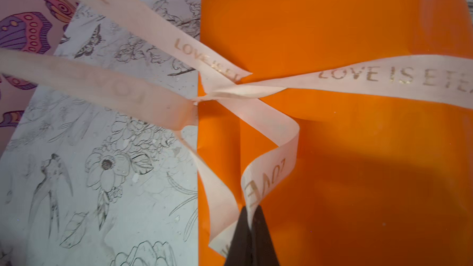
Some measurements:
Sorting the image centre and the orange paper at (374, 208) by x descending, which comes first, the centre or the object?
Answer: The object.
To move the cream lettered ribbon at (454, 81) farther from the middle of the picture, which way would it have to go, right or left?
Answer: Right.
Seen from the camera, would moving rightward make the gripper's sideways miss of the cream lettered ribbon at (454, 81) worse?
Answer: No.
